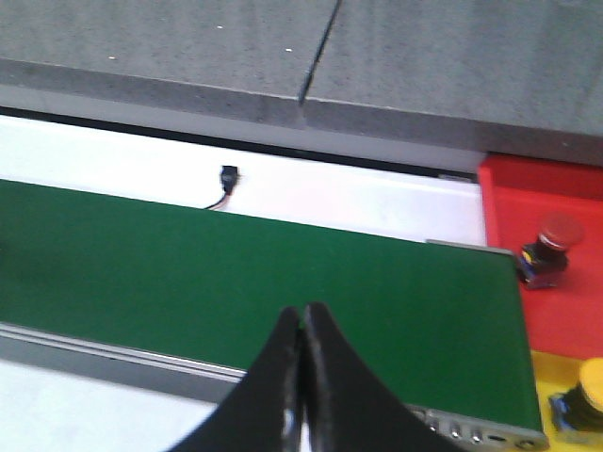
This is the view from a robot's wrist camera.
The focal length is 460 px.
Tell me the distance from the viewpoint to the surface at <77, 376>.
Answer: 15.8 in.
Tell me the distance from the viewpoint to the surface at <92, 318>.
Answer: 14.3 in.
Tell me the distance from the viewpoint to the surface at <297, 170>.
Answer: 23.1 in.
